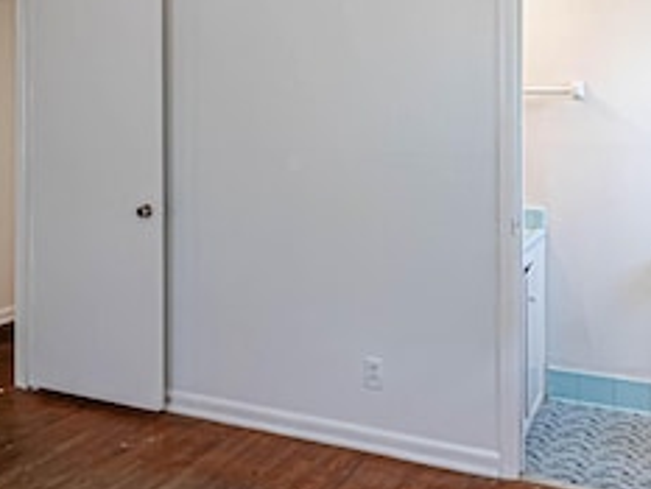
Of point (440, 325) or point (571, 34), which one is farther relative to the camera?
point (571, 34)

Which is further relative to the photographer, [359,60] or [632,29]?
[632,29]

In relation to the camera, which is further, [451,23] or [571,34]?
[571,34]

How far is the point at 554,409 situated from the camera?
423 centimetres

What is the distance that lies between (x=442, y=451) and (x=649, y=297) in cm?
137

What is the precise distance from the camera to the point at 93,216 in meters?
3.90

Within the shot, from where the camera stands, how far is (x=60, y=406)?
13.1 feet

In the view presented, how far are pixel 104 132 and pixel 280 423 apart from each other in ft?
4.91

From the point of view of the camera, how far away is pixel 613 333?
13.9 ft

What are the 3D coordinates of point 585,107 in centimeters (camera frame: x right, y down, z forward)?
(125, -68, 415)

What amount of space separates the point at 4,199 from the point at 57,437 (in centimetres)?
223

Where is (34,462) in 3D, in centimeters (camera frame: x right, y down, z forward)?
(-113, 82, 337)

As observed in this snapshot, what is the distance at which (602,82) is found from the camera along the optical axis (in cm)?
409

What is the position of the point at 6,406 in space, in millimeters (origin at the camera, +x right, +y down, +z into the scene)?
(-1472, 725, 3966)

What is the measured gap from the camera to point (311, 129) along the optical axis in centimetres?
352

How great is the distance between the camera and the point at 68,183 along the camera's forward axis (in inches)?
155

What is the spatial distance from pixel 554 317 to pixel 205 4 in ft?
7.45

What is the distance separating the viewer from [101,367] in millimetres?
3980

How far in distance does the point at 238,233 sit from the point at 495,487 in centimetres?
142

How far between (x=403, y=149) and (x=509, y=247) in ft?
1.79

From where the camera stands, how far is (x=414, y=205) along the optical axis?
3.37 m
